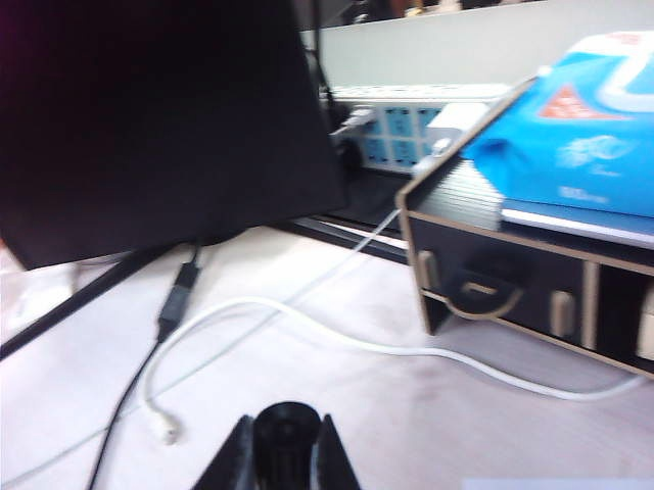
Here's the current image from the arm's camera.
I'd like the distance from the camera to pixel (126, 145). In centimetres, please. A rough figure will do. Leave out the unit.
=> 40
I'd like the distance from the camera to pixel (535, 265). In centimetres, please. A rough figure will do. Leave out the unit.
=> 24
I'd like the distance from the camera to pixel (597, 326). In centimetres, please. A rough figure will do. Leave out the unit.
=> 23
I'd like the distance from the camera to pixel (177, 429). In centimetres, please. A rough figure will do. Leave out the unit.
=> 33
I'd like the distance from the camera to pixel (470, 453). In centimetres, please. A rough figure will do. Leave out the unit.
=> 26
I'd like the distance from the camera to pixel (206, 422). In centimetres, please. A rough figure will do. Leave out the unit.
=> 33
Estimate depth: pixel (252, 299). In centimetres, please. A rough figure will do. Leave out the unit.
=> 43
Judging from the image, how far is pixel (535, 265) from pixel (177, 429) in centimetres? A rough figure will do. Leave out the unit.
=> 26
